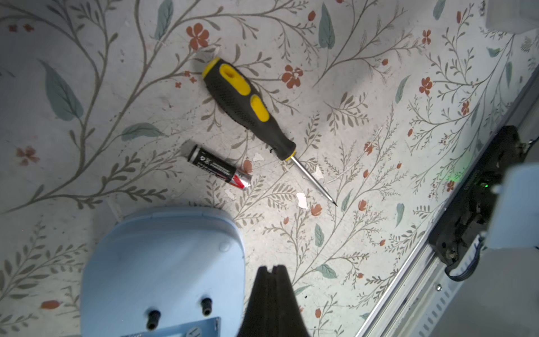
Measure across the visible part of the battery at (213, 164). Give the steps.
Physical size: about 5.6 cm
Edge pixels: (181, 147), (250, 184)
Apparent size = sqrt((250 - 181)^2 + (184 - 147)^2) = 78 px
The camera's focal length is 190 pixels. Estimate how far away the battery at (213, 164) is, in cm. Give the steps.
Depth = focal length * physical size / apparent size = 190 * 5.6 / 78 = 13.6 cm
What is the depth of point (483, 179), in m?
0.246
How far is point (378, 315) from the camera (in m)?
0.230
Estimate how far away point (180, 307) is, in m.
0.111
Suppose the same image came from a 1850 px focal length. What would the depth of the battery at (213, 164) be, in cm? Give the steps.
Depth = focal length * physical size / apparent size = 1850 * 5.6 / 78 = 132.8 cm
